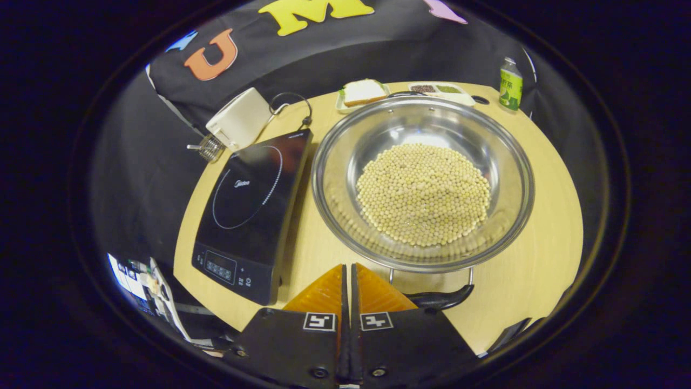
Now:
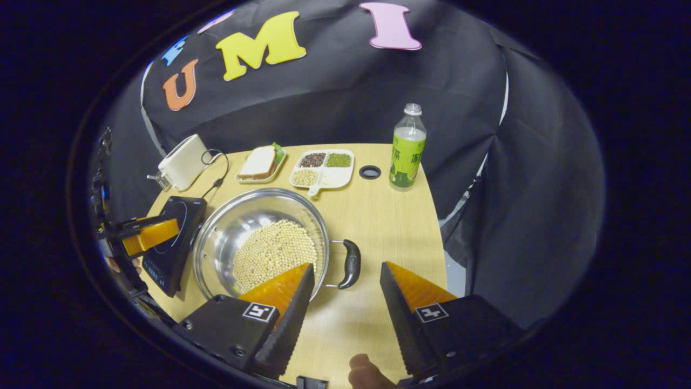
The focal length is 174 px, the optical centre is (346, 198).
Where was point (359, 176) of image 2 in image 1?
[475, 101]
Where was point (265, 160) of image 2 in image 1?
[375, 90]
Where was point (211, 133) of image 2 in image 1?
[266, 89]
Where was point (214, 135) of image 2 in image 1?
[270, 90]
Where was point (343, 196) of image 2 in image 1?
hidden
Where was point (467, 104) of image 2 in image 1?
out of view
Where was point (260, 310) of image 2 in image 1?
on the gripper
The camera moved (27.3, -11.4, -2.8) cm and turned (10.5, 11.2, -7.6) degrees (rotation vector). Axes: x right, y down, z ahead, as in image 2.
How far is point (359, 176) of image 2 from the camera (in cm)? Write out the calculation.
In image 1: (475, 101)
Lens distortion: too large to triangulate
Depth ≈ 42.9 cm
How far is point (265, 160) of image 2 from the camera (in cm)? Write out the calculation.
In image 1: (375, 90)
Lens distortion: too large to triangulate
Depth ≈ 46.7 cm
